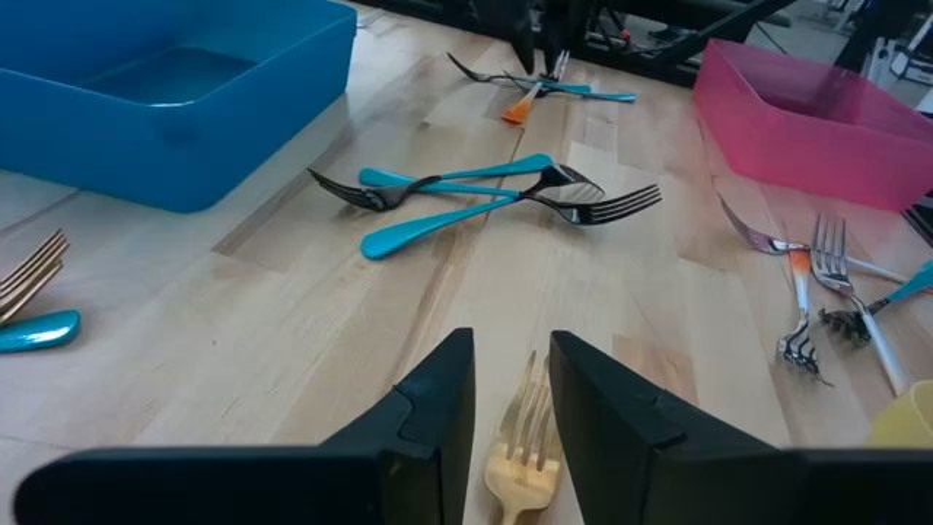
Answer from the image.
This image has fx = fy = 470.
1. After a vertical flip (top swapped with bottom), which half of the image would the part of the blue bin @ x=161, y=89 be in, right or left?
left
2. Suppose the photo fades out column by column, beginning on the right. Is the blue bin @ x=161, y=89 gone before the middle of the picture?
no
